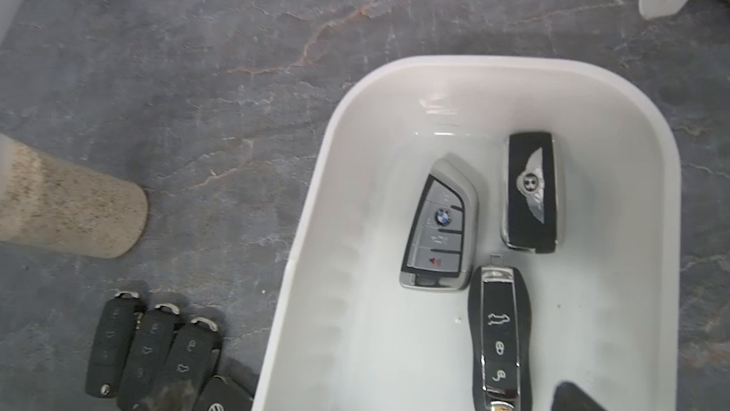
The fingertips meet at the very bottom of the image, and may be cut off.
remaining stroke from the fingertips to the long black chrome-tipped car key at x=501, y=347:
7 cm
measured depth of the box at x=306, y=250:
20 cm
left/right shift for the box at x=306, y=250:
left 3 cm
